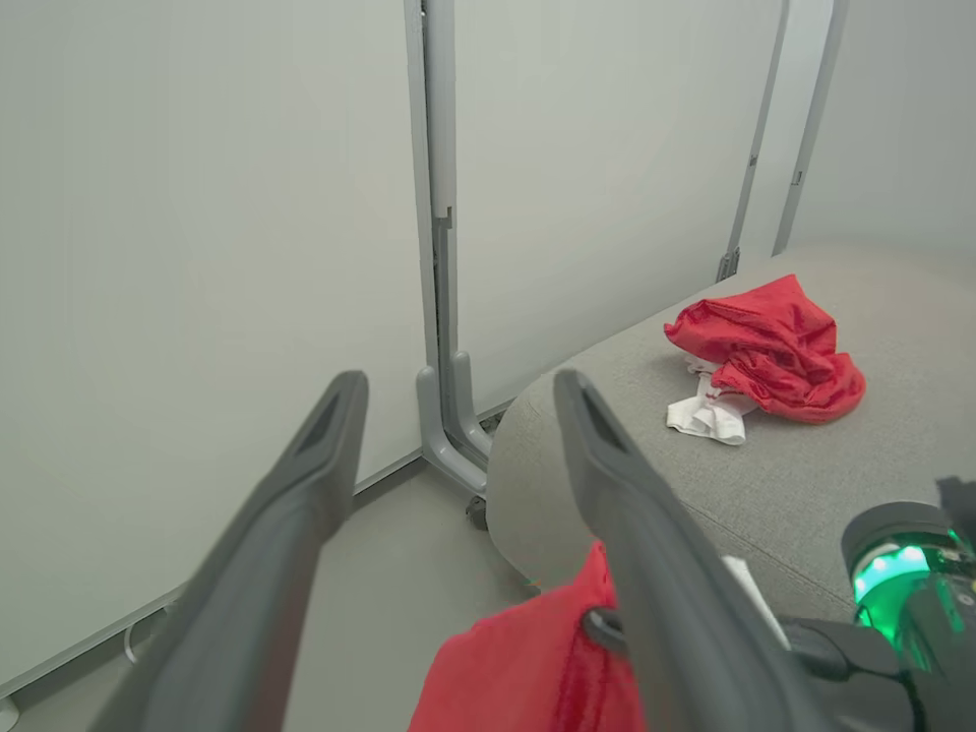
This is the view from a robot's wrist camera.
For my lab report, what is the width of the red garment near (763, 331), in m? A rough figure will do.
0.16 meters
